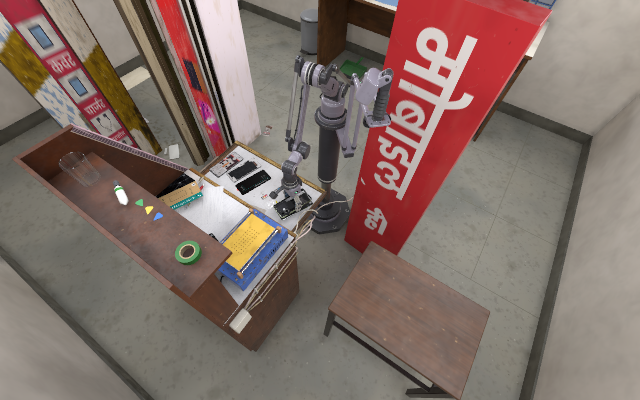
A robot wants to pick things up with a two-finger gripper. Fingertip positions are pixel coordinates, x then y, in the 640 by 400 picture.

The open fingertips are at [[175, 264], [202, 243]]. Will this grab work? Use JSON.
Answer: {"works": true}

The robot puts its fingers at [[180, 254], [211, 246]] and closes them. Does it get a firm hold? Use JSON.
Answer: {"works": false, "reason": "finger_hits_object"}

